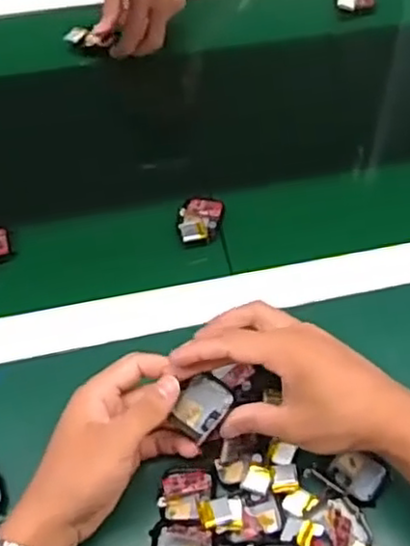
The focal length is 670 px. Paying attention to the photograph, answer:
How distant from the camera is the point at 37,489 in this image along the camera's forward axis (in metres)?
0.407

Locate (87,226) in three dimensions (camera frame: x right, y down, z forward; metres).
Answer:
(-0.104, -0.041, 0.624)

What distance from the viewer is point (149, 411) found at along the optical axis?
424 mm

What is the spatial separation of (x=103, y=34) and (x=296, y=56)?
658 mm

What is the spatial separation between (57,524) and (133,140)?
79.5 cm

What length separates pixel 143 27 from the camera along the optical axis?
0.710 metres

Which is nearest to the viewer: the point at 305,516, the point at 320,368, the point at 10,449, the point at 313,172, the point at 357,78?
the point at 320,368

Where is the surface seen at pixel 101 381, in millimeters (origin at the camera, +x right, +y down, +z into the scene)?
(-66, 71, 442)

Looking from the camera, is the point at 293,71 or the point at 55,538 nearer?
the point at 55,538

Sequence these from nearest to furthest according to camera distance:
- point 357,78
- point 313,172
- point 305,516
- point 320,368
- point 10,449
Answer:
point 320,368
point 305,516
point 10,449
point 357,78
point 313,172

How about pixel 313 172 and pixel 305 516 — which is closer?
pixel 305 516

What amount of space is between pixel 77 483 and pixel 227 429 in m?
0.101

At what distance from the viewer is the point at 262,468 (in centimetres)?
45.6

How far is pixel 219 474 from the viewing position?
0.465m

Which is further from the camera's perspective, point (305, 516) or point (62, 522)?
point (305, 516)

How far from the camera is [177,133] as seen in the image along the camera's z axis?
111.7cm

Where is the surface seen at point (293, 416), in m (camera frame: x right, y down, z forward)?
(0.055, 0.089, 0.409)

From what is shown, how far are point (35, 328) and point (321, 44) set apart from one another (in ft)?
2.889

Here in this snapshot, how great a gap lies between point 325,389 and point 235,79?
3.520ft

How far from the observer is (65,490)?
15.87 inches

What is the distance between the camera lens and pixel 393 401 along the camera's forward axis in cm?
39.7

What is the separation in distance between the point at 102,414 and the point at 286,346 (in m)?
0.124

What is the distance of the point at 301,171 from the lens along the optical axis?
1.399 m
